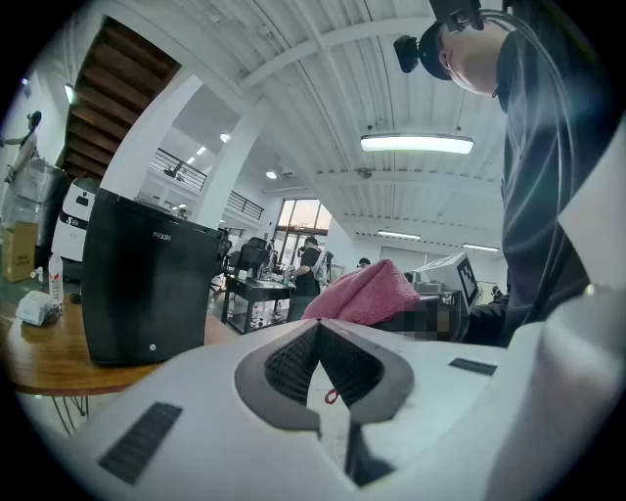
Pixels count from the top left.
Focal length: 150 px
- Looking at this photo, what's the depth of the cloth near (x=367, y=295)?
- ~11.3cm.
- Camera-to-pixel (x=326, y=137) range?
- ~179.3cm.
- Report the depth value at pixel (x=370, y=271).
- ~11.9cm.
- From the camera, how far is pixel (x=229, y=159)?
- ~117.9cm.
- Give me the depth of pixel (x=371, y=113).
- ~126.2cm.
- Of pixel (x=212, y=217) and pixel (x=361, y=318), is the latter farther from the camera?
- No.
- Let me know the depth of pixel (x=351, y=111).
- ~129.3cm.
